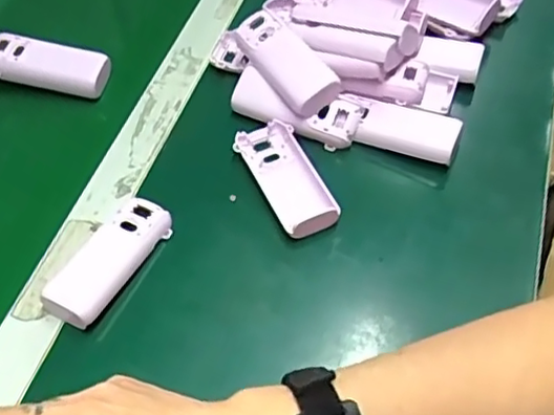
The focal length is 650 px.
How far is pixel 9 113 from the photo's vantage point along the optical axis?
567 mm

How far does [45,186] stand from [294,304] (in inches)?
11.09

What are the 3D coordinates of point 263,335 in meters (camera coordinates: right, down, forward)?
(-0.009, 0.087, 0.437)

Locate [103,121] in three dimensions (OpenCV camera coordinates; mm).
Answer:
(-157, -78, 578)

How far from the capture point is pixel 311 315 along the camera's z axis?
1.462 ft

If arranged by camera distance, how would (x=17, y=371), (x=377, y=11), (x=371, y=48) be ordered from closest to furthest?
1. (x=17, y=371)
2. (x=371, y=48)
3. (x=377, y=11)

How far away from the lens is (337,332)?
43.6 centimetres

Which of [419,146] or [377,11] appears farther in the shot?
[377,11]

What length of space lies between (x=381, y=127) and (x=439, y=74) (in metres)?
0.081

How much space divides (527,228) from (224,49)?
0.300 meters

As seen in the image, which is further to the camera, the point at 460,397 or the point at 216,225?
the point at 216,225

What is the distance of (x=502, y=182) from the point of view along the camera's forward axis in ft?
1.637

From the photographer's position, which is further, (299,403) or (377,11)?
(377,11)

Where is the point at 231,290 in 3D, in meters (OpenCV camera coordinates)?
(-0.032, 0.059, 0.456)

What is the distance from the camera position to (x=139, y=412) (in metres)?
0.325

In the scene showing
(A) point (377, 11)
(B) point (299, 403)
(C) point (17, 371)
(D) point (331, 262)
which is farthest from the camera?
(A) point (377, 11)

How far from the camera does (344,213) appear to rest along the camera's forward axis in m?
0.475

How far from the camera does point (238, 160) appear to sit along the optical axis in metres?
0.512

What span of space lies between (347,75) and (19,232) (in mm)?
337

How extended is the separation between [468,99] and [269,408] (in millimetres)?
328

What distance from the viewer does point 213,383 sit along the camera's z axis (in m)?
0.424

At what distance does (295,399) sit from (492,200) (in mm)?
239

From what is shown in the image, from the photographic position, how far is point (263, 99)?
524 mm
